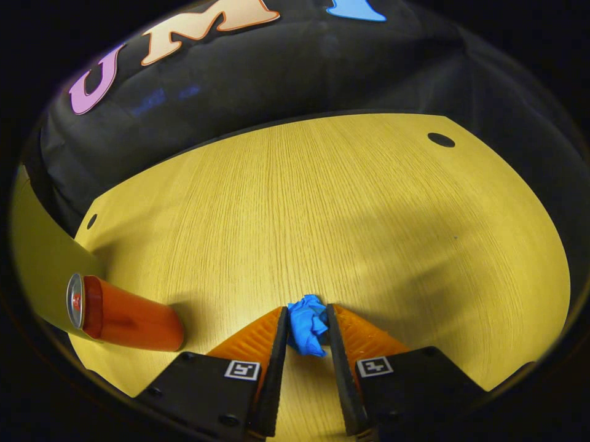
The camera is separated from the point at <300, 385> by 0.099 m.
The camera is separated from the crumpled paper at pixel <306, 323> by 0.113 m.
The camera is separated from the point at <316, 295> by 0.144 m.
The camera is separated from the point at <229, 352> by 0.078 m.
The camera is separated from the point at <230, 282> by 0.164 m.
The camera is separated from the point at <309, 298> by 0.137 m.
